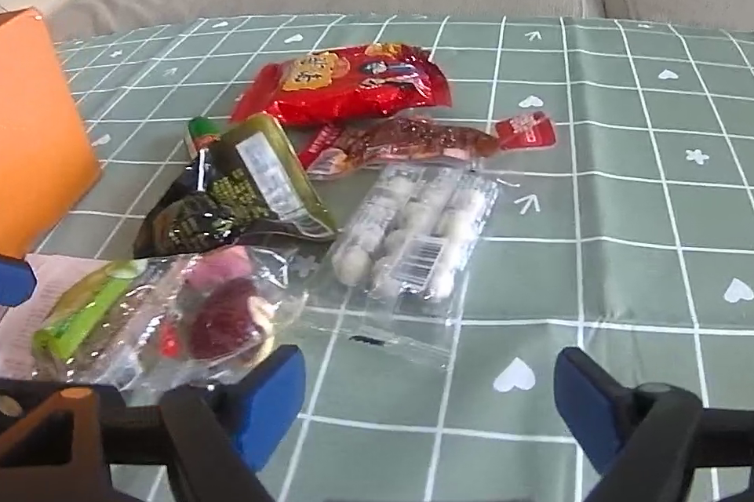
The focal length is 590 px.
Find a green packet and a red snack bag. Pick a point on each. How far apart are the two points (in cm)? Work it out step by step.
Green packet: at (245, 190), depth ≈ 27.4 cm
Red snack bag: at (372, 80), depth ≈ 32.8 cm
Offset across the image ≈ 8.6 cm
Depth offset = 32.8 − 27.4 = 5.4 cm
Distance = √(offset across the image² + depth offset²) = √(8.6² + 5.4²) = 10.2 cm
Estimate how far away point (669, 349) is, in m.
0.21
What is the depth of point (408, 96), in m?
0.32
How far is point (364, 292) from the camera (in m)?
0.24
